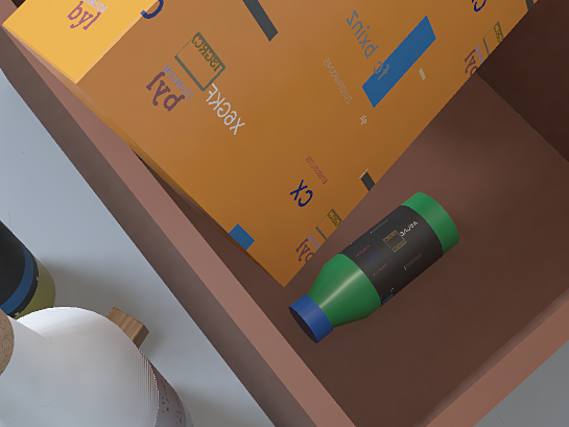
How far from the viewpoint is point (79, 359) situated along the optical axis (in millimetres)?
292

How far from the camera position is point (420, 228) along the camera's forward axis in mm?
500

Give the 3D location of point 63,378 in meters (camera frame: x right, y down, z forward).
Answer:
(-0.080, 0.060, 0.280)

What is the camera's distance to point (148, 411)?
33.7cm

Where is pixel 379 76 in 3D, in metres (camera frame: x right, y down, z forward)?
(0.043, -0.062, 0.343)

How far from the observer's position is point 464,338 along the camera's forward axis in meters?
0.52

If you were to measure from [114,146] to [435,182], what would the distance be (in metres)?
0.30

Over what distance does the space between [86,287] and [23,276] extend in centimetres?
7.1

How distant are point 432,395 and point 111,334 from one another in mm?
258

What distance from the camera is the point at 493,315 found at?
52.4 cm

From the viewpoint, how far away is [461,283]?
533mm

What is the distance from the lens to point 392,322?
1.716 feet

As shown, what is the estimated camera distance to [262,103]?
30.6cm
